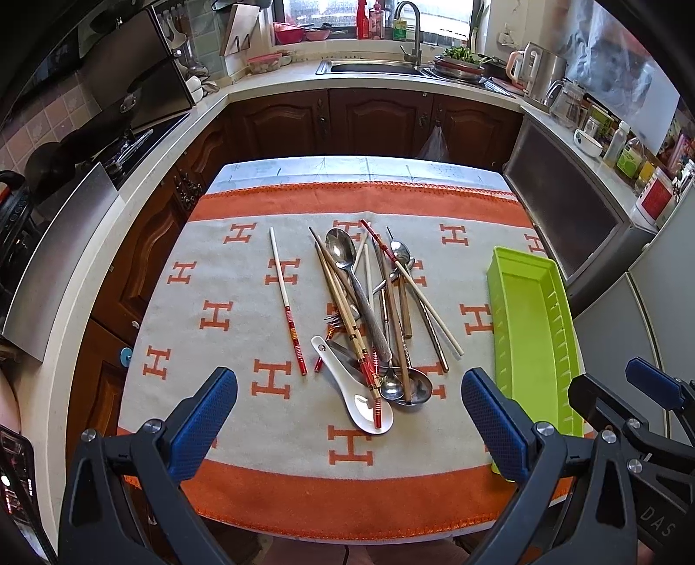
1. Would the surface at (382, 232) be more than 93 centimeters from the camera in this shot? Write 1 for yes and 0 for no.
0
